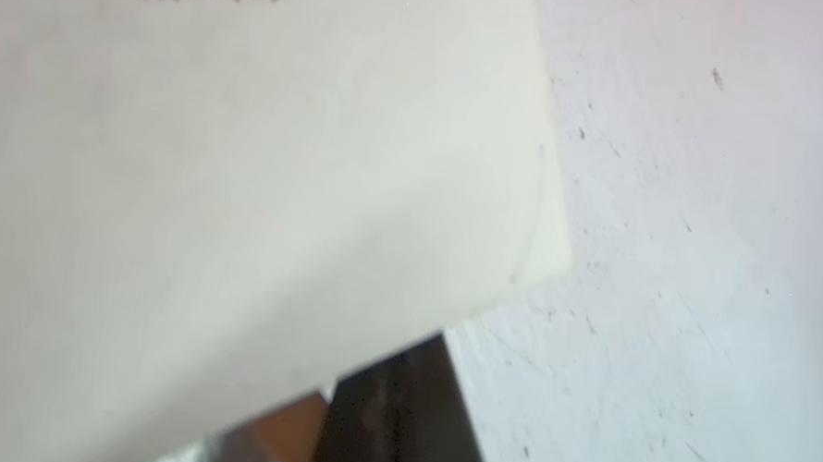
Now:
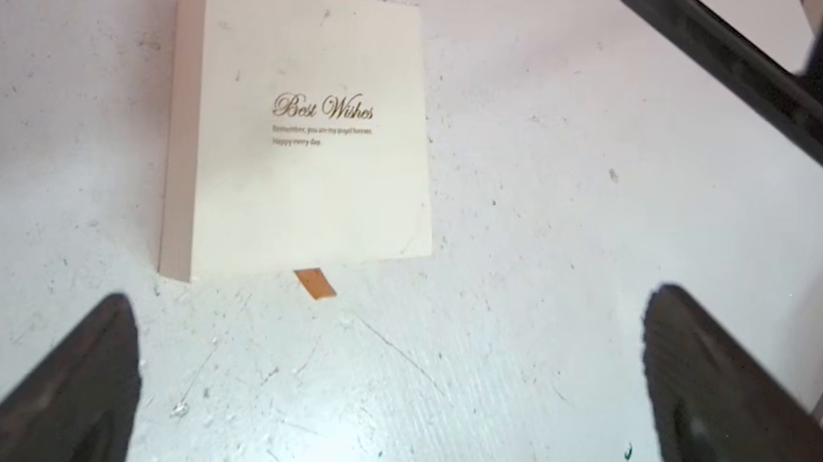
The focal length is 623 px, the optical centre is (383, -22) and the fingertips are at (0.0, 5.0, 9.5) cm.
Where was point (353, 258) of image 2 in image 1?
[402, 310]
